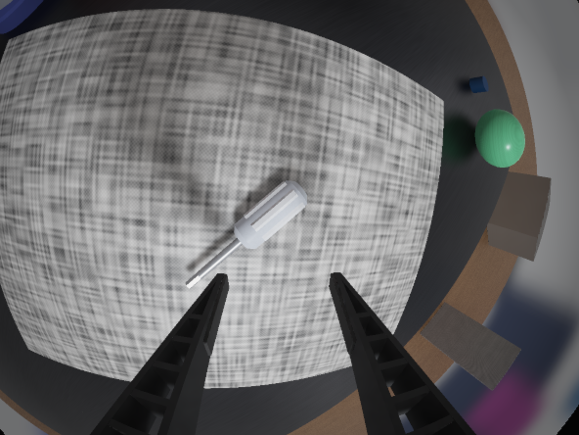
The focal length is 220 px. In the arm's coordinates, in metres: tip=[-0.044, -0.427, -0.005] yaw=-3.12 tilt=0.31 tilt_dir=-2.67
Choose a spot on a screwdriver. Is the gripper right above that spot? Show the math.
Screwdriver: at (259, 223)
Spot straight below the gripper: (260, 249)
Gap right in the picture ≈ -0.004 m
Gap up in the picture ≈ 0.021 m
Picture right, in the arm's axes = (cos(yaw), sin(yaw)) = (cos(-3.12), sin(-3.12)) = (-1.000, -0.022)
Picture up, in the arm's axes = (-sin(yaw), cos(yaw)) = (0.022, -1.000)
Move = gap right × picture right + gap up × picture up = -0.004 × (-1.000, -0.022) + 0.021 × (0.022, -1.000) = (0.004, -0.021) m
New position = tip + move = (-0.044, -0.427) + (0.004, -0.021) = (-0.040, -0.448) m
Distance to move = √(0.004² + (-0.021)²) = 0.021 m
Lined up (within 0.02 m)? 0.021 ≥ 0.02, so no
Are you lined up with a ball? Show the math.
Ball: at (500, 138)
Spot straight below the gripper: (260, 249)
Gap right in the picture ≈ 0.232 m
Gap up in the picture ≈ 0.089 m
Picture right, in the arm's axes = (cos(yaw), sin(yaw)) = (cos(-3.12), sin(-3.12)) = (-1.000, -0.022)
Picture up, in the arm's axes = (-sin(yaw), cos(yaw)) = (0.022, -1.000)
Move = gap right × picture right + gap up × picture up = 0.232 × (-1.000, -0.022) + 0.089 × (0.022, -1.000) = (-0.230, -0.094) m
New position = tip + move = (-0.044, -0.427) + (-0.230, -0.094) = (-0.274, -0.521) m
Distance to move = √((-0.230)² + (-0.094)²) = 0.248 m
Lined up (within 0.02 m)? 0.248 ≥ 0.02, so no
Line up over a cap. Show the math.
Cap: at (478, 84)
Spot straight below the gripper: (260, 249)
Gap right in the picture ≈ 0.252 m
Gap up in the picture ≈ 0.157 m
Picture right, in the arm's axes = (cos(yaw), sin(yaw)) = (cos(-3.12), sin(-3.12)) = (-1.000, -0.022)
Picture up, in the arm's axes = (-sin(yaw), cos(yaw)) = (0.022, -1.000)
Move = gap right × picture right + gap up × picture up = 0.252 × (-1.000, -0.022) + 0.157 × (0.022, -1.000) = (-0.249, -0.163) m
New position = tip + move = (-0.044, -0.427) + (-0.249, -0.163) = (-0.293, -0.590) m
Distance to move = √((-0.249)² + (-0.163)²) = 0.298 m
Lined up already (within 0.02 m)? 0.298 ≥ 0.02, so no
